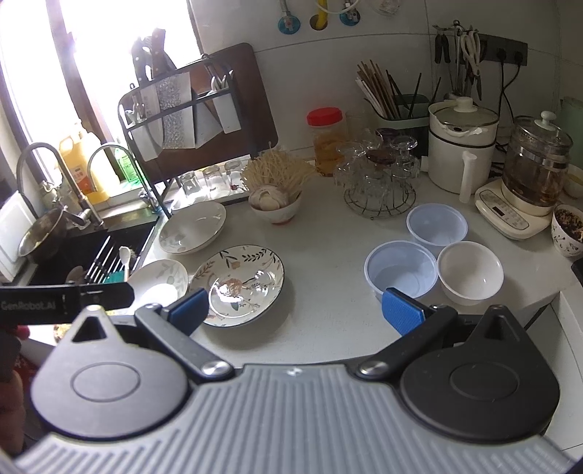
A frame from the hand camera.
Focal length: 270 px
Q: Measure how much further back pixel (103, 199) is relative to pixel (422, 54). Answer in meters.
A: 0.270
Q: Pixel (164, 41) — depth? Answer in meters.
A: 0.425
Q: Can you tell how far pixel (157, 144) is from the camera? Answer in meters.
A: 0.586
Q: Can you measure pixel (183, 292) to pixel (210, 184)? Answer in meters.
A: 0.349
Q: How far does pixel (183, 292) lie from the point of view of this shot? Answer in meters.
A: 0.485
